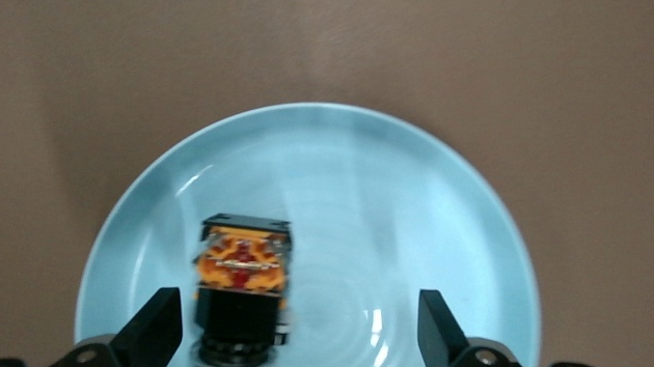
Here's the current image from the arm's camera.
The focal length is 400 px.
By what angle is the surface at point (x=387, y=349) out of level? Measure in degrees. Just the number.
2
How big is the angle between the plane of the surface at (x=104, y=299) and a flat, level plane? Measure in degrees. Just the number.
42
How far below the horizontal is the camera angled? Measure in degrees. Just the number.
84
